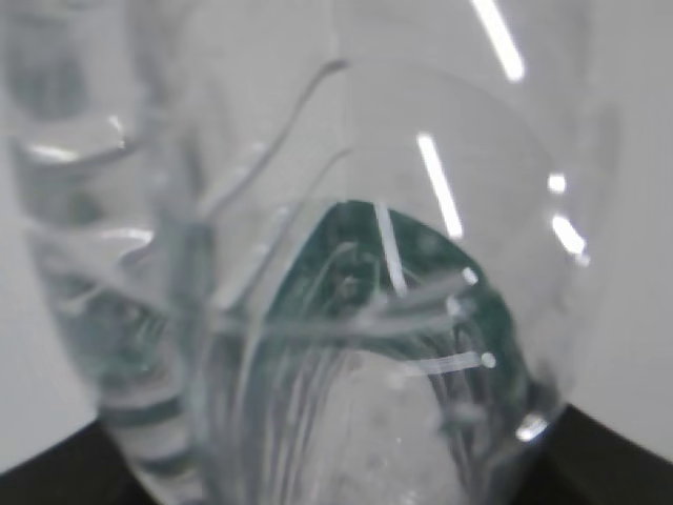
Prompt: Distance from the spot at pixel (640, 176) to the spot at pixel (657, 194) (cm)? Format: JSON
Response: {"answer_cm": 1.3}

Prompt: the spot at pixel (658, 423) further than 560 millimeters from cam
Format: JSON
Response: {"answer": false}

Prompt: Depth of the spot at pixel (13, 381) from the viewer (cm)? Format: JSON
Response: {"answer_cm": 33.7}

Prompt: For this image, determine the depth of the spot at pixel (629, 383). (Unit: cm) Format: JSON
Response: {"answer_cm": 25.2}

